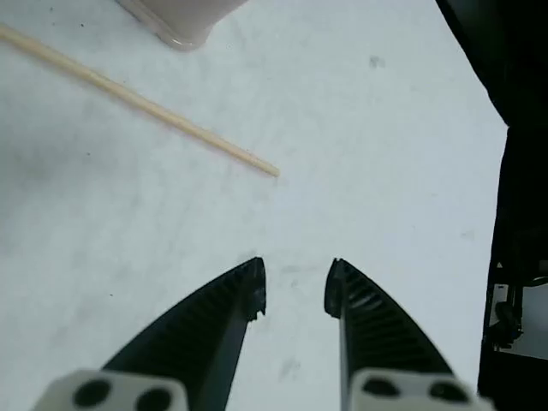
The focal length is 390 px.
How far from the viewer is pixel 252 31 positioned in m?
0.24

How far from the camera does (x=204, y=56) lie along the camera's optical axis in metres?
0.22

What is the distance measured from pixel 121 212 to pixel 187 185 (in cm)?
3.8

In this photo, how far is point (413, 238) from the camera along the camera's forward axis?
366 mm

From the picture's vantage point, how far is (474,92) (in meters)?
0.51

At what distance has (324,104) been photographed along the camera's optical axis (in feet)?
0.95

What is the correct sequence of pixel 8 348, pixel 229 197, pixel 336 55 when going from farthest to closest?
1. pixel 336 55
2. pixel 229 197
3. pixel 8 348

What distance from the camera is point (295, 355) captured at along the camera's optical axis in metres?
0.25

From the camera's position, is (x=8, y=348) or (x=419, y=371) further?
(x=8, y=348)

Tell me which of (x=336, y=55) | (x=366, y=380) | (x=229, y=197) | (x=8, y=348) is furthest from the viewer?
(x=336, y=55)

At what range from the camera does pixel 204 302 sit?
107 mm

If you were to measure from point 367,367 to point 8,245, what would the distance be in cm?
14.3

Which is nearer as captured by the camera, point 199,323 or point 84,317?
point 199,323

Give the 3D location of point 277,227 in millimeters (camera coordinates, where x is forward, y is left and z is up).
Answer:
(250, 4, -14)

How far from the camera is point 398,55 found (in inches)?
14.68

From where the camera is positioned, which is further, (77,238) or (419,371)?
(77,238)

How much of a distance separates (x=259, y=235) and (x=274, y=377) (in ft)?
0.29

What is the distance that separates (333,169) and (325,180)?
1.3cm

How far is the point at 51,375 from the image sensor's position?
0.16 meters

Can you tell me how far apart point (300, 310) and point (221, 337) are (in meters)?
0.17

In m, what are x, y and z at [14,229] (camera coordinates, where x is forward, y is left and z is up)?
(0.152, 0.106, -0.009)

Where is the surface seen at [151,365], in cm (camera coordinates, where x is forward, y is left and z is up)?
(8.3, 2.8, -3.4)

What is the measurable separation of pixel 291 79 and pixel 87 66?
0.435 ft
